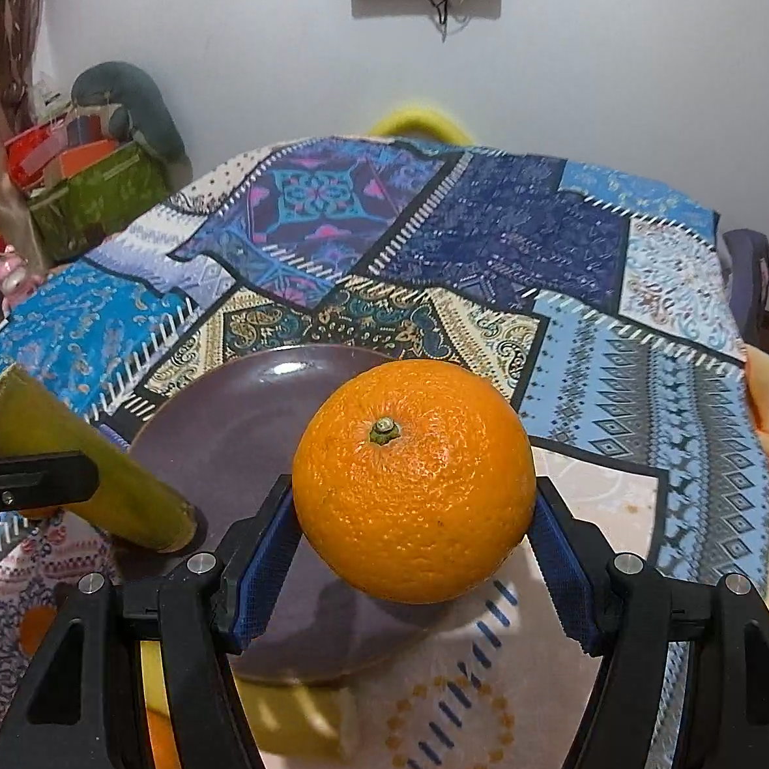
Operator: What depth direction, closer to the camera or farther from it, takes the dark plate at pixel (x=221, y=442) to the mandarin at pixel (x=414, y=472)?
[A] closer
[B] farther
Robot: A
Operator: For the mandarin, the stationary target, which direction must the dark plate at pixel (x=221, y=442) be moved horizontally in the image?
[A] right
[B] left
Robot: A
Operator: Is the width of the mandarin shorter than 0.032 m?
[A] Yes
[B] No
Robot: B
